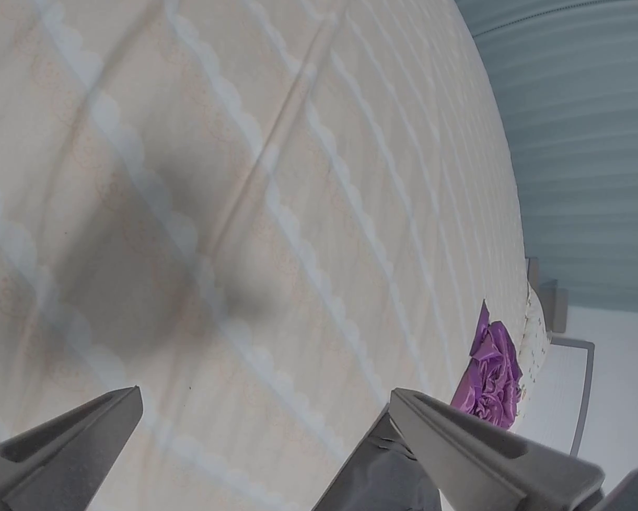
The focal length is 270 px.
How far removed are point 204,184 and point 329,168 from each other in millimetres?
109

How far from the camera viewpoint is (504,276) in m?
0.788

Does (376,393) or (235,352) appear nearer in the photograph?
(235,352)

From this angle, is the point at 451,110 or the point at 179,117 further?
the point at 451,110

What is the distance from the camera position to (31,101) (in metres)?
0.073

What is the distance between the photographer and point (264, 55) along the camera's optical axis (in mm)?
169

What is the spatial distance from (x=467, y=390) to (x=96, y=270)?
0.623m

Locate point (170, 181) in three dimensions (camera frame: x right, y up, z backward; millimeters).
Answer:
(-78, 41, -128)

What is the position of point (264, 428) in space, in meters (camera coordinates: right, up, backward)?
(-0.036, -0.129, -0.177)

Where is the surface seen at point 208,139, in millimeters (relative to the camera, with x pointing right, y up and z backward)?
(-63, 69, -143)

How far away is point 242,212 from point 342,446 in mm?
248

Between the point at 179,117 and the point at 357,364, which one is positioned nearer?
the point at 179,117

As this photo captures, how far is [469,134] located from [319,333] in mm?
555

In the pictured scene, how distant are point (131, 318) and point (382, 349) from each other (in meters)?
0.241

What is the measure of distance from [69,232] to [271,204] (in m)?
0.121

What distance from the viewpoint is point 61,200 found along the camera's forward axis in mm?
90

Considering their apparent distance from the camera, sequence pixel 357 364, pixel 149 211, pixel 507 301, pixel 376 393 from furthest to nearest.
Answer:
pixel 507 301 → pixel 376 393 → pixel 357 364 → pixel 149 211

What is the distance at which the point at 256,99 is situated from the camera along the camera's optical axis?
0.166 m

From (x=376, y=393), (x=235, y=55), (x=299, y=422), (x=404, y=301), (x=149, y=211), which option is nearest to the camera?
(x=149, y=211)

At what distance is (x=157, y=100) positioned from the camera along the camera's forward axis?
0.120m

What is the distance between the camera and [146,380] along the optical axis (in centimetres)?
11.9

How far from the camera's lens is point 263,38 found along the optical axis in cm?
16.8

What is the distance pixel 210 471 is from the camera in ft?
0.476
